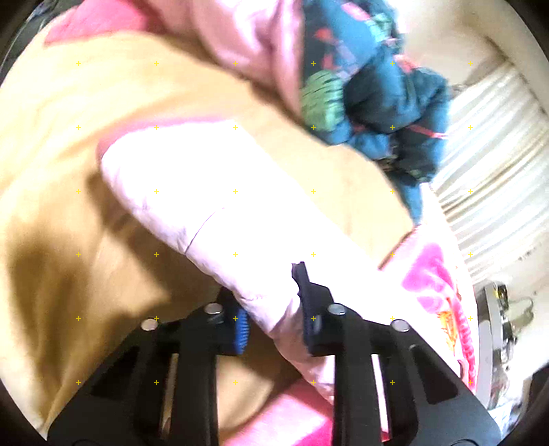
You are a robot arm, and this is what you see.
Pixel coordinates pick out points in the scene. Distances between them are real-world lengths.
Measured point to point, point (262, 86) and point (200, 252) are 0.40 m apart.
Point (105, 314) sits 0.09 m from the camera.
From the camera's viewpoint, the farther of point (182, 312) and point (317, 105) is point (317, 105).
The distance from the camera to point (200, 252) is 0.09 m.
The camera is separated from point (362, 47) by 0.26 m.
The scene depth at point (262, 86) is 0.37 m.
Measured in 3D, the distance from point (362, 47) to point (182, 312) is 0.45 m.
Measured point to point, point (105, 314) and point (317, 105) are 0.37 m apart.
